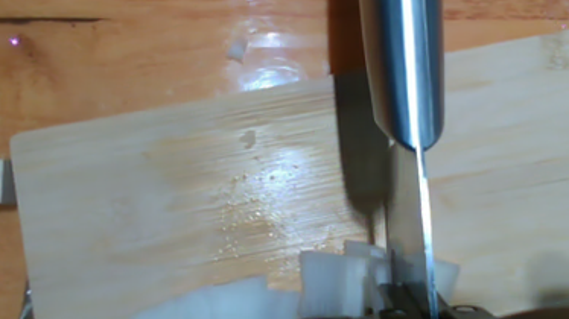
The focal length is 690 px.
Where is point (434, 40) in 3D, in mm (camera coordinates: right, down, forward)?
(38, -31, 175)

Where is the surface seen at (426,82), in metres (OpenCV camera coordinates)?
(0.036, -0.020, 0.175)

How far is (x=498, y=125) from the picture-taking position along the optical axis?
0.300 meters

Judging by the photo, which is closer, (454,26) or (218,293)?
(218,293)

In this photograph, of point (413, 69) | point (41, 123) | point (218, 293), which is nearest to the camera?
point (413, 69)

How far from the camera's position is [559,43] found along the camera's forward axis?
30.2cm

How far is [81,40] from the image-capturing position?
1.044ft

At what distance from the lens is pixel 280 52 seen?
317mm

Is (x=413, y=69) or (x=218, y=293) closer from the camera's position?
(x=413, y=69)

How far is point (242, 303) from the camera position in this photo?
29.2 centimetres

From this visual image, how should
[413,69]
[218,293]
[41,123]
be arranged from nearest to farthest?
[413,69] → [218,293] → [41,123]

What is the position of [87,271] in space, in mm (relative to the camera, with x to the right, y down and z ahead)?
(-83, 47, 294)

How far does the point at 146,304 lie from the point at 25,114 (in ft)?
0.341

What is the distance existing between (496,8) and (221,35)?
5.06 inches

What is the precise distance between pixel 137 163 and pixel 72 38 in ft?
0.231

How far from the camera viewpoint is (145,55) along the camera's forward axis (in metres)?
0.317

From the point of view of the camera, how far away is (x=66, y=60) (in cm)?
31.7

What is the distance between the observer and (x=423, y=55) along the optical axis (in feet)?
0.571

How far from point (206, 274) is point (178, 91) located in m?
0.084

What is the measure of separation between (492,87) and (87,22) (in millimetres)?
186

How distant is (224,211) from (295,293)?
0.153 feet

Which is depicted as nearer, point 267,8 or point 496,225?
point 496,225

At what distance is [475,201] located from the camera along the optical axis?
297mm
